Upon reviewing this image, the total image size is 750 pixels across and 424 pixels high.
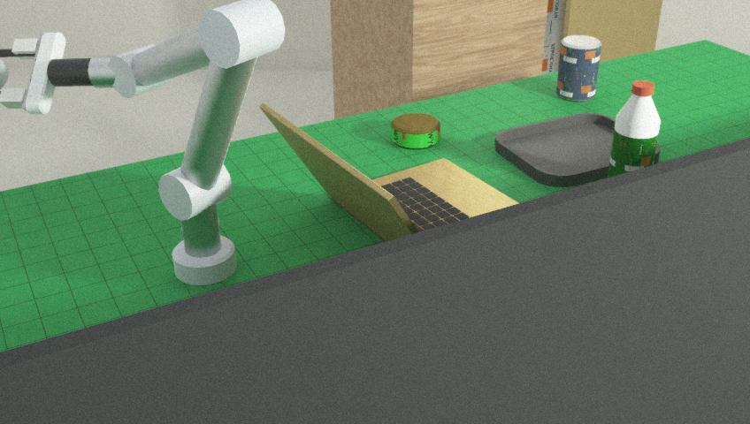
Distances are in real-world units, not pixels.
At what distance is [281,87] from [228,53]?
2.921 metres

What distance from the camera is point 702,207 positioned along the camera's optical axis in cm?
95.4

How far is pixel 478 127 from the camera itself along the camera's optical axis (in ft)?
4.997

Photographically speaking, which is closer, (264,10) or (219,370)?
(219,370)

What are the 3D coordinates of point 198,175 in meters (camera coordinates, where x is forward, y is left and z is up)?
(1.020, 0.211, 0.044)

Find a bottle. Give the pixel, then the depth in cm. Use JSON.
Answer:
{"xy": [635, 132], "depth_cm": 122.3}

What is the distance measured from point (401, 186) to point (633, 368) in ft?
1.466

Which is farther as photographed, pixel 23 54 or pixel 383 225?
pixel 23 54

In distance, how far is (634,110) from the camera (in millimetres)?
1221

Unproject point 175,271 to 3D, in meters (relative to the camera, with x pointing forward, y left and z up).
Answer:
(1.106, 0.259, -0.077)

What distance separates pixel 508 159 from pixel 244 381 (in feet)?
2.533

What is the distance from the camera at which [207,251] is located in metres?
1.088

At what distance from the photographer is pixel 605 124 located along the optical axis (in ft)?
4.964

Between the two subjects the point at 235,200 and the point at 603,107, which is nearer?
the point at 235,200

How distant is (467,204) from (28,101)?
65.5 cm

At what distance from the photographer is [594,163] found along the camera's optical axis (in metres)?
1.386

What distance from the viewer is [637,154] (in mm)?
1239

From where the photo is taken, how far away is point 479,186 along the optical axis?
1.301 metres
